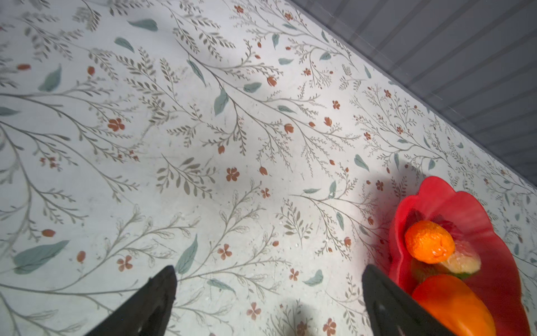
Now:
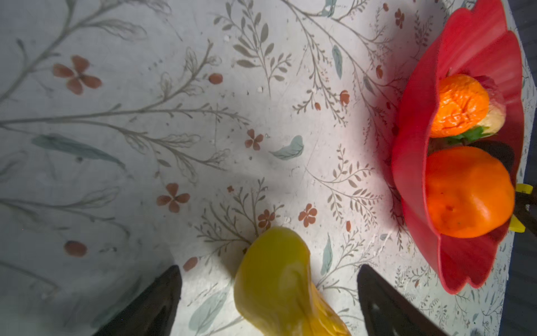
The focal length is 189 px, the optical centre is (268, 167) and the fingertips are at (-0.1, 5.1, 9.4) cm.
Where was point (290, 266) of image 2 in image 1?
out of view
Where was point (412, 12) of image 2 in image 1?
[388, 178]
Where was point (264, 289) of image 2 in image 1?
out of view
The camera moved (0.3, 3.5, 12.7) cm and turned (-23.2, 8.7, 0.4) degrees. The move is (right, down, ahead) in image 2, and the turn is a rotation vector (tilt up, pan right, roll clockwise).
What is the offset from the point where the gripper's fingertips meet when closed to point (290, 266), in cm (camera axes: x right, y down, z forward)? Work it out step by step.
Same point in image 1: out of view, so can't triangulate
Depth by eye ≈ 9.6 cm
Right of the camera ≈ 1.1 cm
Down from the camera ≈ 4.7 cm
From the fingertips = (right, down, depth) - fingertips = (1.1, 4.7, 9.6) - (-0.1, 5.1, 9.4) = (1.2, -0.4, 0.2) cm
If I closed now, would that point be between the fingertips? yes
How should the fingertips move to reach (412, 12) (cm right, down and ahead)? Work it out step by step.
Same point in image 1: (388, 178)
Lens distortion: small, but non-square pixels can throw off triangulation
Depth by eye ≈ 19.4 cm
Right of the camera ≈ 14.8 cm
Down from the camera ≈ -15.0 cm
From the fingertips = (right, down, depth) - fingertips = (14.8, -15.0, 19.4) - (-0.1, 5.1, 9.4) = (14.9, -20.1, 10.0) cm
If I closed now, would that point be between the fingertips? no
